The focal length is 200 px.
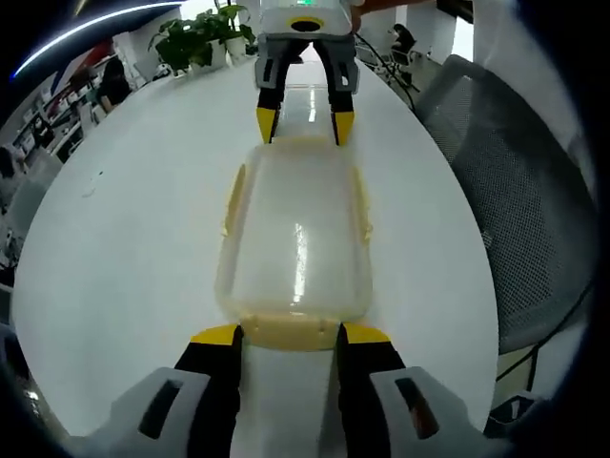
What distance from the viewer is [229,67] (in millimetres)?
518

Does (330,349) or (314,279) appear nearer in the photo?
(330,349)

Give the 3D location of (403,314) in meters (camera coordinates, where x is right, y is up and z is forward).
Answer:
(0.077, -0.061, 0.124)

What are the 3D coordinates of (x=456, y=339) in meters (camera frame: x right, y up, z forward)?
(0.127, -0.087, 0.107)

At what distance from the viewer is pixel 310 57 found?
1.710 feet

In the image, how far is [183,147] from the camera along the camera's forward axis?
0.786 ft

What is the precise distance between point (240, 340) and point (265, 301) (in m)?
0.038

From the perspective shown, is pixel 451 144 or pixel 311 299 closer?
pixel 311 299

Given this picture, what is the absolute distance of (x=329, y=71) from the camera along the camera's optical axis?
6.13 inches

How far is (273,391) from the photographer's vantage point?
10.1 cm

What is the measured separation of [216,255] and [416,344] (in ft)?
0.559

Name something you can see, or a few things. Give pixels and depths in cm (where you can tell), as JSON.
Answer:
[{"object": "container", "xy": [295, 234], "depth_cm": 15.9}, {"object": "table", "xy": [124, 238]}]

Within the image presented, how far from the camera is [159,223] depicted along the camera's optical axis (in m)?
0.172

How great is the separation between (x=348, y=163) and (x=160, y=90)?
34.03 inches

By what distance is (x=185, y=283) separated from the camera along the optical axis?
0.462 feet

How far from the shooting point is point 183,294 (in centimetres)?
13.6

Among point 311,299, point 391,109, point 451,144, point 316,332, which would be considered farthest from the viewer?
point 391,109

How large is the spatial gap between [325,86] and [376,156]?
0.816 feet
